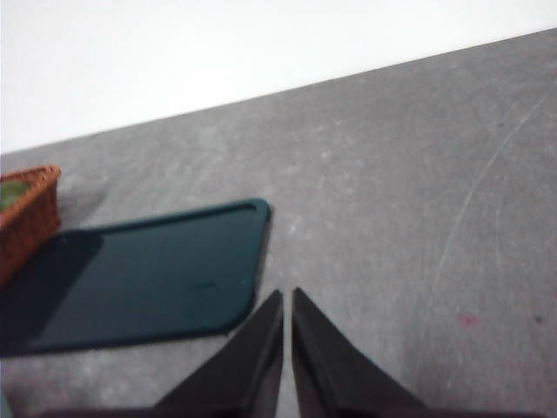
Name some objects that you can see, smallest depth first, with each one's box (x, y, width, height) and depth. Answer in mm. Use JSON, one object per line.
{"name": "dark green tray", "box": [0, 199, 270, 157], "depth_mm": 335}
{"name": "orange wicker basket", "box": [0, 165, 61, 122], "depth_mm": 419}

